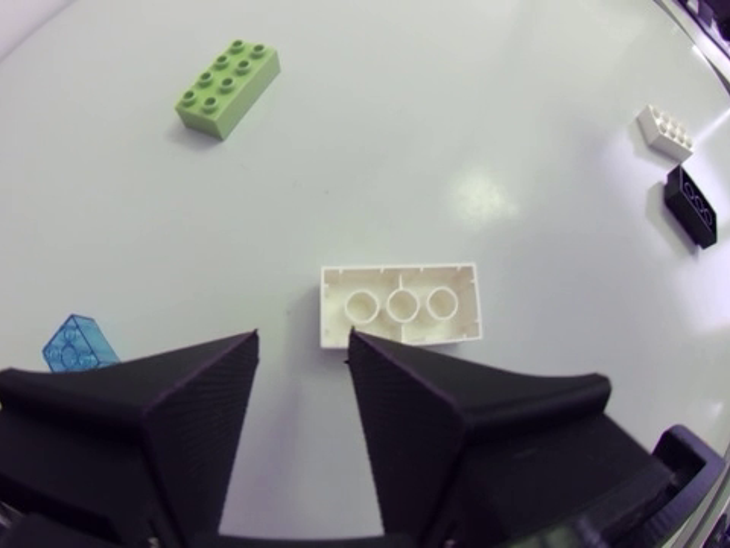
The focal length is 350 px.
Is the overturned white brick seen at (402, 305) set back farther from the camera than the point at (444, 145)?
no

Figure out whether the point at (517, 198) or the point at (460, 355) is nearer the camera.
the point at (460, 355)

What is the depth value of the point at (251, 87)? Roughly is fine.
~17 cm

